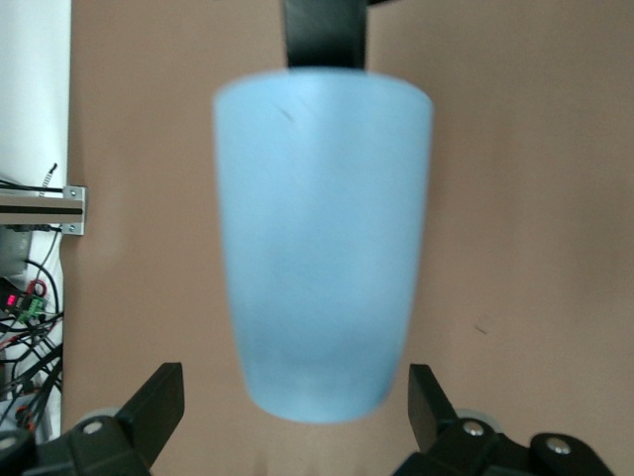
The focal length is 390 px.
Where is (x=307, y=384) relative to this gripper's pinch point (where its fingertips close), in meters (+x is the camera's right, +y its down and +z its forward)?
(0.004, 0.006, 0.020)

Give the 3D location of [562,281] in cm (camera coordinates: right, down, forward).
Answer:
(34.0, 5.4, 53.4)

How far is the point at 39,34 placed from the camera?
62.0cm

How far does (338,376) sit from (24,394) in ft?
2.42

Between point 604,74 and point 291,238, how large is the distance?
0.57m

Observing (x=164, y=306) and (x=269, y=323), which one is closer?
(x=269, y=323)

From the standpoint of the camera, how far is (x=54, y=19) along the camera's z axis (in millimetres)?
615

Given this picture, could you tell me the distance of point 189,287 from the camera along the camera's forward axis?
0.61 meters

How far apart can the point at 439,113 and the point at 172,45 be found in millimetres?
420

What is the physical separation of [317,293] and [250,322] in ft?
0.13

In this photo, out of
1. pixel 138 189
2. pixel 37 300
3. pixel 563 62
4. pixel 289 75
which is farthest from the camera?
pixel 37 300

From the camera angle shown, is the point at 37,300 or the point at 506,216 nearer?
the point at 506,216

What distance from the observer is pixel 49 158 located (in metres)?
0.63

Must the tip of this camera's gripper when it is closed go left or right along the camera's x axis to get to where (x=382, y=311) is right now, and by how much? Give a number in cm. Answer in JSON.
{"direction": "right", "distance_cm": 4.0}

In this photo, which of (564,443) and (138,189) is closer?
(564,443)

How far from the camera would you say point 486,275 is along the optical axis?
54.8 cm

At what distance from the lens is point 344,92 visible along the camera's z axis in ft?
0.50

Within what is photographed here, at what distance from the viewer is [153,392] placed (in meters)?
0.12

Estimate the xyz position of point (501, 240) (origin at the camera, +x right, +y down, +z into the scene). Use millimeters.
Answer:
(258, -3, 542)

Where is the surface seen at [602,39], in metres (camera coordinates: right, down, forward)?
(0.375, -0.269, 0.507)

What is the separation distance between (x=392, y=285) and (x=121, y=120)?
59.9 cm

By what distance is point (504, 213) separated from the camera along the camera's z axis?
21.23 inches

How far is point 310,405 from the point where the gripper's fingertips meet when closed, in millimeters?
30

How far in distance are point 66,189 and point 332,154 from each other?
62.7 cm

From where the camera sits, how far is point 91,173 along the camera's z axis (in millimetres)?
627

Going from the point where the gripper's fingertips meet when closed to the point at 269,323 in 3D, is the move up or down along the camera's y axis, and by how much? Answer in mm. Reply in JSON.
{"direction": "up", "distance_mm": 24}

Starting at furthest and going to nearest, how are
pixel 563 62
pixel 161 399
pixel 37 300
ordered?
pixel 37 300
pixel 563 62
pixel 161 399
